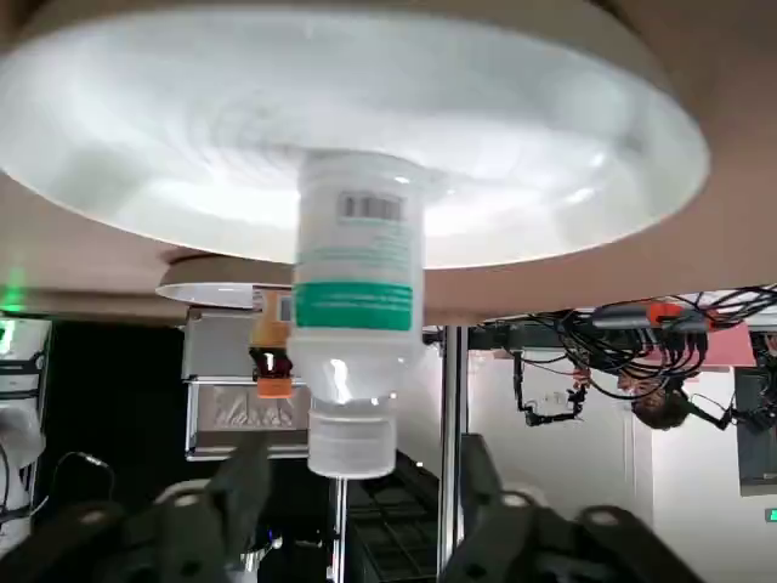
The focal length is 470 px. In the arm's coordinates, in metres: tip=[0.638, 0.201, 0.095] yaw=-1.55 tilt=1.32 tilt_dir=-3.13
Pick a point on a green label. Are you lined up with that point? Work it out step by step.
Green label: at (324, 304)
Going straight down, the gripper lands at: (365, 450)
Offset right in the picture ~ -0.012 m
Offset up in the picture ~ 0.022 m
Picture right, in the arm's axes = (cos(yaw), sin(yaw)) = (cos(-1.55), sin(-1.55)) = (0.021, -1.000)
Picture up, in the arm's axes = (-sin(yaw), cos(yaw)) = (1.000, 0.021)
Move = offset right * picture right + offset up * picture up = -0.012 * (0.021, -1.000) + 0.022 * (1.000, 0.021) = (0.022, 0.012) m
Goal = tip + move = (0.638, 0.201) + (0.022, 0.012) = (0.660, 0.213) m
Length of the move = sqrt(0.022**2 + 0.012**2) = 0.025 m
Lined up (within 0.02 m)? 0.025 >= 0.02, so no
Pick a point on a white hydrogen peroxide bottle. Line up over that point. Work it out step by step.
White hydrogen peroxide bottle: at (355, 343)
Going straight down, the gripper lands at: (365, 450)
Offset right in the picture ~ -0.002 m
Offset up in the picture ~ 0.022 m
Picture right, in the arm's axes = (cos(yaw), sin(yaw)) = (cos(-1.55), sin(-1.55)) = (0.021, -1.000)
Picture up, in the arm's axes = (-sin(yaw), cos(yaw)) = (1.000, 0.021)
Move = offset right * picture right + offset up * picture up = -0.002 * (0.021, -1.000) + 0.022 * (1.000, 0.021) = (0.022, 0.002) m
Goal = tip + move = (0.638, 0.201) + (0.022, 0.002) = (0.660, 0.203) m
Length of the move = sqrt(0.022**2 + 0.002**2) = 0.022 m
Lined up already (within 0.02 m)? 0.022 >= 0.02, so no
